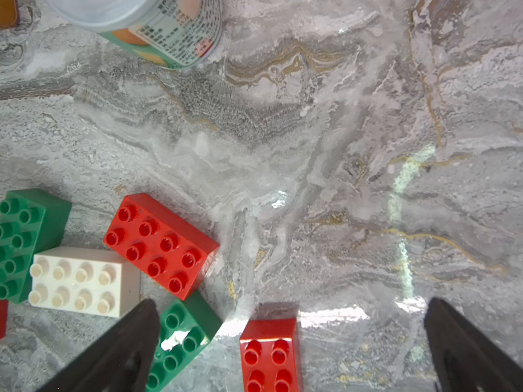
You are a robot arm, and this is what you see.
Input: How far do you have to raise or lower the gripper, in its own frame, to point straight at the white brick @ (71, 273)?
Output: down by 5.2 cm
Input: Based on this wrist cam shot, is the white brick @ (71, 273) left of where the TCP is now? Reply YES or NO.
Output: YES
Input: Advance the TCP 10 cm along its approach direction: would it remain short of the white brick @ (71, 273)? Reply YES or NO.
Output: NO
